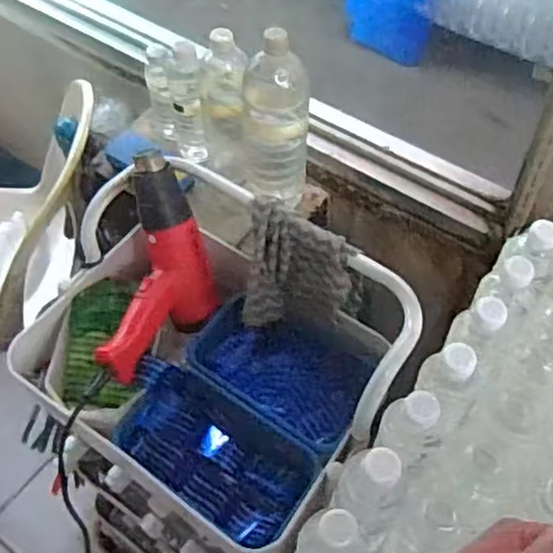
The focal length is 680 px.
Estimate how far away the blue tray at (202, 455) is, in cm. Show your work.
Edge pixels: (132, 401), (293, 514)
Actual span ≈ 22.8 cm
Apparent span = √((293 - 132)² + (514 - 401)²) = 197 px
Distance from the camera = focal length · actual span / apparent span = 680 · 22.8 / 197 = 78.7 cm
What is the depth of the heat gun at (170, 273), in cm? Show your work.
Edge pixels: (169, 162), (123, 384)
Actual span ≈ 27.8 cm
Apparent span = √((169 - 123)² + (384 - 162)²) = 227 px
Distance from the camera = focal length · actual span / apparent span = 680 · 27.8 / 227 = 83.3 cm
